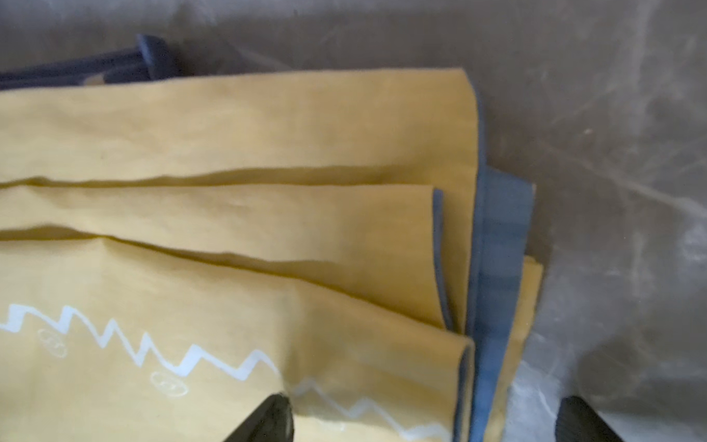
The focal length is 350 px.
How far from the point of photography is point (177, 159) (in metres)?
0.097

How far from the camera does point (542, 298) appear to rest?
0.089m

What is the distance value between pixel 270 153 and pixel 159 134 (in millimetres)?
29

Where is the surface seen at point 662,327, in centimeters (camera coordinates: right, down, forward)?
(7.7, 2.5, 7.6)

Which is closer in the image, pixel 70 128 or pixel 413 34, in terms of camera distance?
pixel 413 34

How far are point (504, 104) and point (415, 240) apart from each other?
0.121ft

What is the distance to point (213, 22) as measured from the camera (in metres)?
0.108

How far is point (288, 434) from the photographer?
0.333 feet

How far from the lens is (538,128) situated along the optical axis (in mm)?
76

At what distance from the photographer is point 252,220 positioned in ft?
0.302

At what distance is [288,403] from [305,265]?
0.128 feet

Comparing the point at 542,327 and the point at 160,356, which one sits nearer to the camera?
the point at 542,327

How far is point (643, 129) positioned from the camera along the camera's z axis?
0.065m

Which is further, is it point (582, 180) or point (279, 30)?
point (279, 30)

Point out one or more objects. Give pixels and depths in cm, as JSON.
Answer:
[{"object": "yellow cloth", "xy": [179, 268], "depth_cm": 10.3}]

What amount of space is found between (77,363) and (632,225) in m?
0.170

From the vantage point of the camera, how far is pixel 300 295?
0.295ft

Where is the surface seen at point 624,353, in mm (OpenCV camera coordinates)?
(72, 33, 83)
